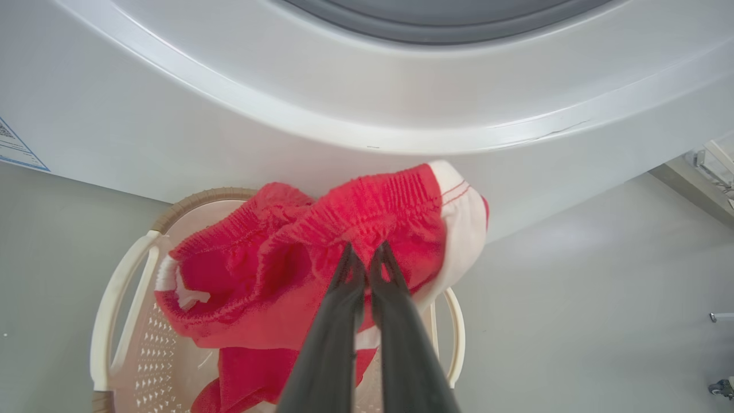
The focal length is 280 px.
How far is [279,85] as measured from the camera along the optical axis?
199mm

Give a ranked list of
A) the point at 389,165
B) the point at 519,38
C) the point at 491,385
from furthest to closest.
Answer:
the point at 491,385 → the point at 389,165 → the point at 519,38

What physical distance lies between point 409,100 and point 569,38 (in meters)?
0.100

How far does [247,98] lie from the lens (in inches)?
7.89

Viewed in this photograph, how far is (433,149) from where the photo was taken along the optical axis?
218mm

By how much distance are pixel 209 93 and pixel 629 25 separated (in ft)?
0.848

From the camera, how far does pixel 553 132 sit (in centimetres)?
19.6

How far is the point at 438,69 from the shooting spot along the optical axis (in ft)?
0.592

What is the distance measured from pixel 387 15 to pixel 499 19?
6.2cm

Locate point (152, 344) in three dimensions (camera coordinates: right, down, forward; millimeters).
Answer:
(-195, 131, 244)

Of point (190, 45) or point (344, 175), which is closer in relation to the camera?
point (190, 45)

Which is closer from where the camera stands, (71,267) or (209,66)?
(209,66)

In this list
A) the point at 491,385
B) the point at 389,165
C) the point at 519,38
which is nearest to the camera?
the point at 519,38

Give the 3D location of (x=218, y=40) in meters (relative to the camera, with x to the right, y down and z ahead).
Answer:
(-0.094, -0.102, 0.172)

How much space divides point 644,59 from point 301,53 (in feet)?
0.683

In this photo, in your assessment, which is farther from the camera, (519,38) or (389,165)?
(389,165)

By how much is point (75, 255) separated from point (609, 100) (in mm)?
505

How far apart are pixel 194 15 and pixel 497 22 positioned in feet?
0.575

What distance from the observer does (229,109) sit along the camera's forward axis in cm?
19.8

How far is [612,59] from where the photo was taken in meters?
0.159

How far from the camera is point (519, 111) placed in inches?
7.64

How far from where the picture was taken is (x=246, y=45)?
17.5cm

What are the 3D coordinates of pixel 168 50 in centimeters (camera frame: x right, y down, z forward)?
(-12.9, -9.8, 17.5)
